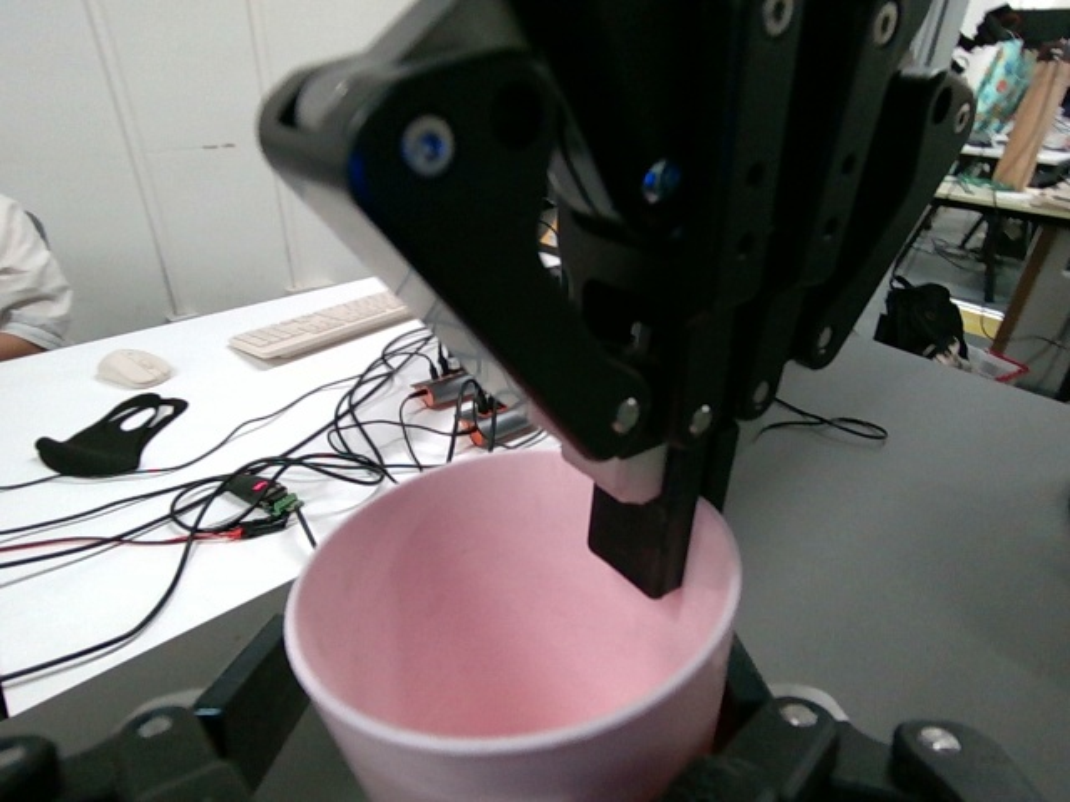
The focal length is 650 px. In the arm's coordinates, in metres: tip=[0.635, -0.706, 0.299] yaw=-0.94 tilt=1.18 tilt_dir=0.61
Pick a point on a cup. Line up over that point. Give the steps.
Cup: pixel (504, 645)
Spot straight below the gripper: (499, 705)
Error right in the image ≈ 0.001 m
Error up in the image ≈ 0.009 m
Image right, in the arm's axes = (cos(yaw), sin(yaw)) = (cos(-0.94), sin(-0.94)) = (0.590, -0.808)
Image up, in the arm's axes = (-sin(yaw), cos(yaw)) = (0.808, 0.590)
Move = error right · image right + error up · image up = 0.001 · (0.590, -0.808) + 0.009 · (0.808, 0.590) = (0.008, 0.005) m
Goal = tip + move = (0.635, -0.706) + (0.008, 0.005) = (0.643, -0.701) m
Length of the move = √(0.008² + 0.005²) = 0.009 m
Lined up before the move (within 0.02 m)? 0.009 < 0.02, so yes
